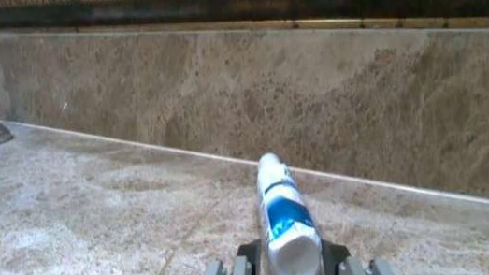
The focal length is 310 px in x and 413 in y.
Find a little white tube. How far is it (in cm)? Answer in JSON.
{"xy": [283, 216], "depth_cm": 22.1}
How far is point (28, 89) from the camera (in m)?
0.528
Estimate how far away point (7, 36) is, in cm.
51.9
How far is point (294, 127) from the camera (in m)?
0.355
